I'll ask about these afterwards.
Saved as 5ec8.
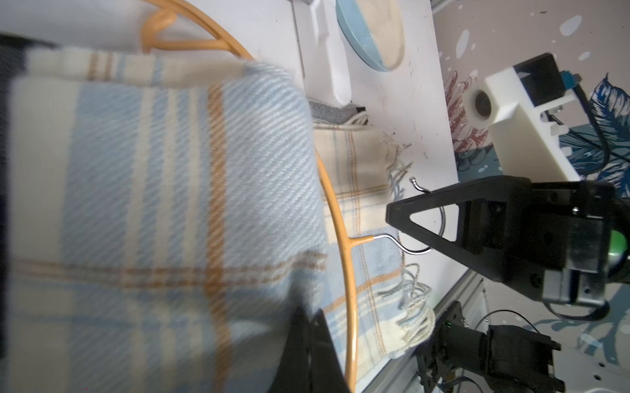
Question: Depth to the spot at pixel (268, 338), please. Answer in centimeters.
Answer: 9.0

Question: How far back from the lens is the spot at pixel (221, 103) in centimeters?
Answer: 7.8

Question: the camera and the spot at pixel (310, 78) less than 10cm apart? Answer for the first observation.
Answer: No

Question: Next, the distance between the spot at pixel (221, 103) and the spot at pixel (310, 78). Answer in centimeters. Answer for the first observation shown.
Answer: 20.3

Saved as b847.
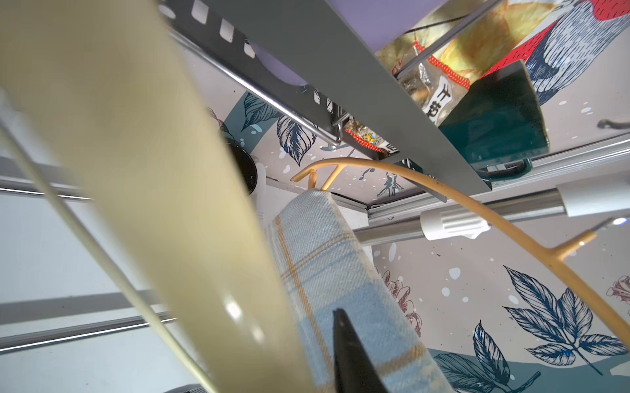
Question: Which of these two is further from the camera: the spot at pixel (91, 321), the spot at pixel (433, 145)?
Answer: spot at pixel (91, 321)

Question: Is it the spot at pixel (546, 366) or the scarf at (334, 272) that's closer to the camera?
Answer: scarf at (334, 272)

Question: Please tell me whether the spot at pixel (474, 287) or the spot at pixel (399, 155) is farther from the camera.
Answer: spot at pixel (474, 287)

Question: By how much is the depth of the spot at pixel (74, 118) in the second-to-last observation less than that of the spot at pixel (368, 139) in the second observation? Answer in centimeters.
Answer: 11.5

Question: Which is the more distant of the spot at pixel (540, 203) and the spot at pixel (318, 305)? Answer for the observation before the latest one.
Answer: spot at pixel (540, 203)

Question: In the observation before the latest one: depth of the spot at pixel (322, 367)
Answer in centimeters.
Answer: 6.3

